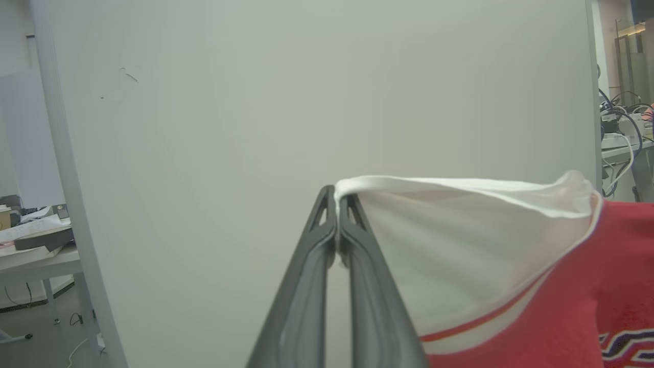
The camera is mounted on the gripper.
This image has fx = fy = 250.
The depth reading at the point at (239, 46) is 321mm.
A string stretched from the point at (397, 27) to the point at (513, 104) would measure 233mm.
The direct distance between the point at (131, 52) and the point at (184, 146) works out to 135mm.
